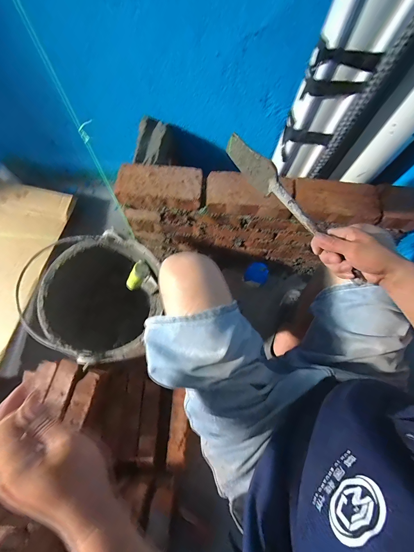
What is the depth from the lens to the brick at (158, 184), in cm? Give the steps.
Edge pixels: (114, 185), (203, 191)
Physical span across the line of sight ≈ 23.2 cm
Span in pixels = sqrt((203 - 114)^2 + (191 - 185)^2) = 89 px
Focal length ≈ 240 px
Distance from the camera = focal length * physical span / span in pixels = 240 * 23.2 / 89 = 62.6 cm
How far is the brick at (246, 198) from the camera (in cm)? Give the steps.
Edge pixels: (205, 186), (293, 192)
Physical span across the line of sight ≈ 22.6 cm
Span in pixels = sqrt((293 - 205)^2 + (192 - 186)^2) = 88 px
Distance from the camera = focal length * physical span / span in pixels = 240 * 22.6 / 88 = 61.6 cm
